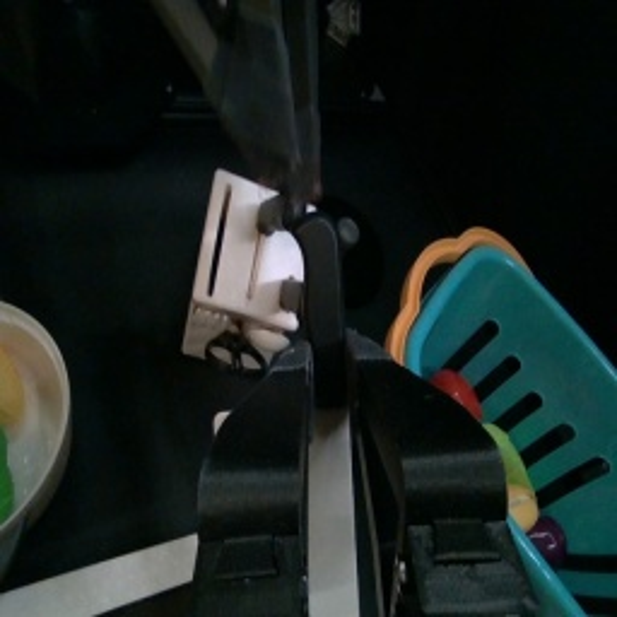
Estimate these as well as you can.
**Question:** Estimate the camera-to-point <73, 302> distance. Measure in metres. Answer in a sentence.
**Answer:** The camera is 0.300 meters from point <73, 302>.

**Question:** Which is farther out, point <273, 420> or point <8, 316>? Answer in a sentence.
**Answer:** Point <8, 316> sits farther back.

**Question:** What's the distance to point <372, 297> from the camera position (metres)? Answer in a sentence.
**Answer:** I'd say 0.415 meters.

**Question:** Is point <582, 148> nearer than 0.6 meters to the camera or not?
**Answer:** yes

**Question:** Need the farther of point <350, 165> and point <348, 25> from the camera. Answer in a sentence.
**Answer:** The more distant is point <348, 25>.

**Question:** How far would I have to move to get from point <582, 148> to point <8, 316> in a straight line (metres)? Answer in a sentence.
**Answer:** They're about 0.484 meters apart.

